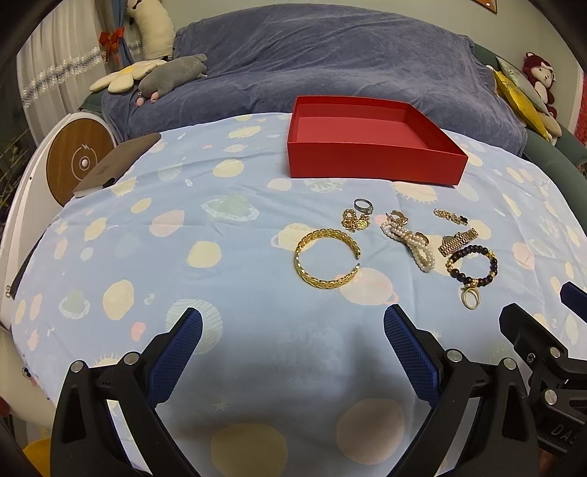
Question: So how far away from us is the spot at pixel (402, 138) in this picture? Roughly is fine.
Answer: around 35 centimeters

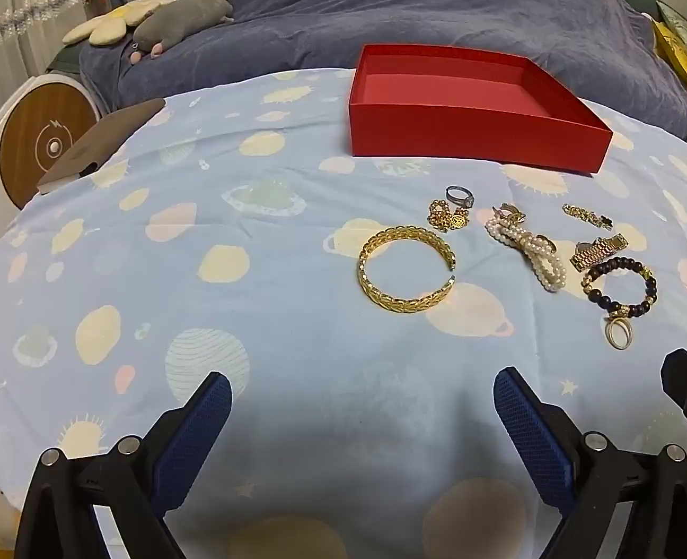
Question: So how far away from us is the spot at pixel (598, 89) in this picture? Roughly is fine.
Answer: around 62 centimeters

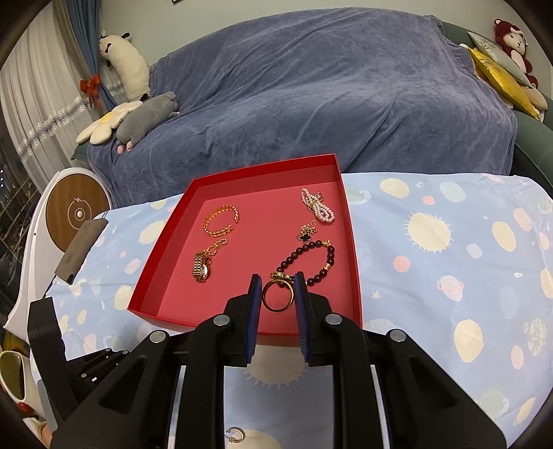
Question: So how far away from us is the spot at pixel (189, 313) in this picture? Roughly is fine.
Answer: around 22 centimeters

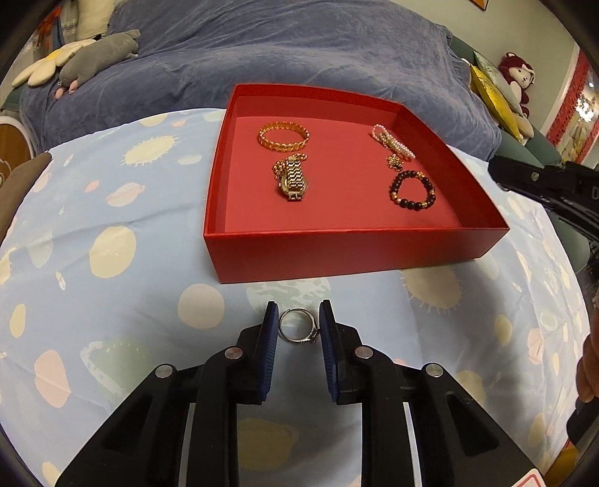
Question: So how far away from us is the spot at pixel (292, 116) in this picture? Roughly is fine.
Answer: around 27 centimeters

